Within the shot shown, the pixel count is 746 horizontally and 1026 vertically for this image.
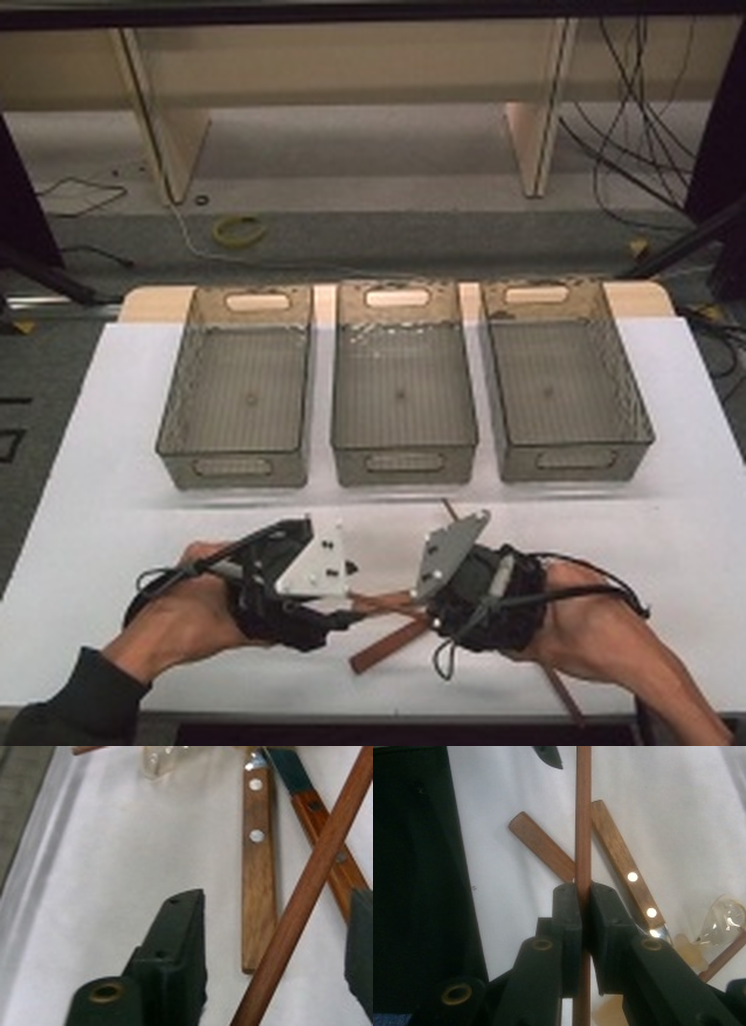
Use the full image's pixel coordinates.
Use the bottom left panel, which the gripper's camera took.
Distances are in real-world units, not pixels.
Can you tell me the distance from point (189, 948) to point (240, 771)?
15.4 centimetres

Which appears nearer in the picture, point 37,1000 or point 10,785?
point 37,1000

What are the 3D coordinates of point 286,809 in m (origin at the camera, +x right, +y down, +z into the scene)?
(0.049, -0.037, 0.198)

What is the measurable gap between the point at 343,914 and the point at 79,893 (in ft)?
0.43

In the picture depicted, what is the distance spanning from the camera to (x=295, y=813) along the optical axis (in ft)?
0.61

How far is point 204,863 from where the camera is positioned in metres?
0.20

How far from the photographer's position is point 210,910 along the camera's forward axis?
7.56 inches

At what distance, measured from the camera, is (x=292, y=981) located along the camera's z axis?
0.554 ft

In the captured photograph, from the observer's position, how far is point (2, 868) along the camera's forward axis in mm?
229

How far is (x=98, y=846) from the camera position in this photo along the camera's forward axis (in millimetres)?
225

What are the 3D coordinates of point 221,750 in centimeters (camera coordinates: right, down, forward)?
(2.0, -7.3, 22.3)

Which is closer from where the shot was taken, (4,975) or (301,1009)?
(301,1009)

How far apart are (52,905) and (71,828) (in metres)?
0.04

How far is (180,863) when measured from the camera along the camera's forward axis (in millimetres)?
206

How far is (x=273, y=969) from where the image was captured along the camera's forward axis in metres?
0.09

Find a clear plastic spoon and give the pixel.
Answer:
(173, 748)

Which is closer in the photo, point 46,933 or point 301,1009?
point 301,1009
